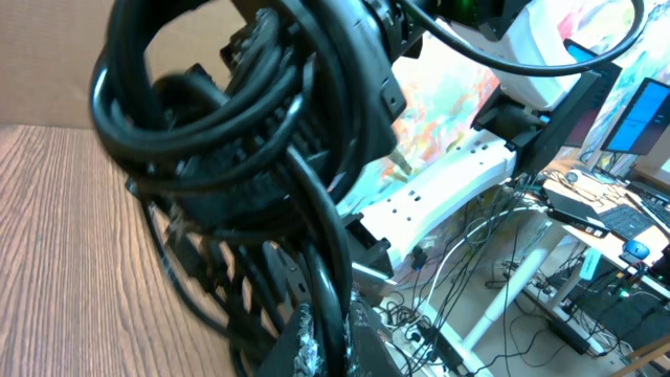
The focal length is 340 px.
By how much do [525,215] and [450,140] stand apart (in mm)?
403

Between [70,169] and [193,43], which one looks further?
[193,43]

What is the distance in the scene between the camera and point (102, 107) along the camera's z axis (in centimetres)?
8.7

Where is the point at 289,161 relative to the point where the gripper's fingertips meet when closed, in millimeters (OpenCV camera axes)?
(-11, -41, -6)

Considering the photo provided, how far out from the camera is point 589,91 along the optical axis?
1.179 feet

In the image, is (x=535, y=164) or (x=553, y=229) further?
(x=553, y=229)

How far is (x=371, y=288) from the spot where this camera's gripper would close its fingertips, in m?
0.263

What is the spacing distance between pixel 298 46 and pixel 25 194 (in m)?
0.588

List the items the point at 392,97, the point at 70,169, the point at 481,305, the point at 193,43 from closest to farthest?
the point at 392,97 < the point at 70,169 < the point at 193,43 < the point at 481,305

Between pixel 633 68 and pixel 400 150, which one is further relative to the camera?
pixel 633 68

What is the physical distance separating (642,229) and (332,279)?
1.659 meters

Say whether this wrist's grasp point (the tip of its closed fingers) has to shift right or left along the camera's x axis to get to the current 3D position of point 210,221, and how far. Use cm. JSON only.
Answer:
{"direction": "left", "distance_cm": 3.6}

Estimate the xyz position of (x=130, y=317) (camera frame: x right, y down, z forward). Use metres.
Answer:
(-0.237, 0.148, 0.389)

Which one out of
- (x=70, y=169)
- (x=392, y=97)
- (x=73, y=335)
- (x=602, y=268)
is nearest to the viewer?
(x=392, y=97)

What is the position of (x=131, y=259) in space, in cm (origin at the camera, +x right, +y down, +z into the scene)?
(-27.6, 9.4, 45.5)

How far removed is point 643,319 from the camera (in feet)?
6.533

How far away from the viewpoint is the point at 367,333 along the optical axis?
69mm

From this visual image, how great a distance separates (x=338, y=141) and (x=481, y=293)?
2.363 metres

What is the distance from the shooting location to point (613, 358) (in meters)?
2.016

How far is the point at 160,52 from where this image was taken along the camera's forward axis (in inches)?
26.42

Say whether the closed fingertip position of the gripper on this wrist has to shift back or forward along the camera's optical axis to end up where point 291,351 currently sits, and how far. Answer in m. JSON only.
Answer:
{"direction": "back", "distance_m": 0.032}

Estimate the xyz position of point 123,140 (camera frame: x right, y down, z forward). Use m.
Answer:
(-0.054, -0.012, 0.085)

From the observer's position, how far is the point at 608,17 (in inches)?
55.73

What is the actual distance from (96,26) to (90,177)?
0.887ft

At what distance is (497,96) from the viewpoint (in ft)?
1.308

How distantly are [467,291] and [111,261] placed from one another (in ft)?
6.930

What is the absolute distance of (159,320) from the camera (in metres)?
0.396
